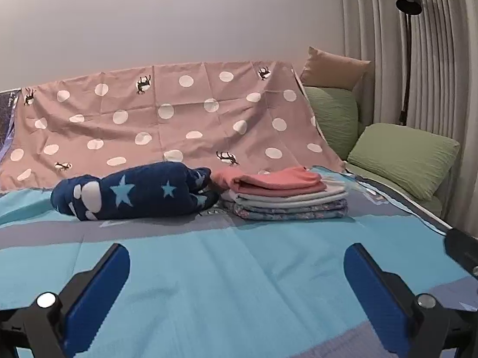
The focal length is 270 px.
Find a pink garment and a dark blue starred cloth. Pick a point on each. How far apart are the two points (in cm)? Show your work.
Pink garment: at (294, 181), depth ≈ 48.3 cm
Dark blue starred cloth: at (166, 189), depth ≈ 44.0 cm
Gap in the image plane ≈ 22.5 cm
Depth gap = 48.3 − 44.0 = 4.3 cm
Straight-line distance = √(gap in the image plane² + depth gap²) = √(22.5² + 4.3²) = 22.9 cm
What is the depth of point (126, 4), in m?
1.112
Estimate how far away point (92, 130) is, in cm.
97.7
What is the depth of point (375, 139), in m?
1.184
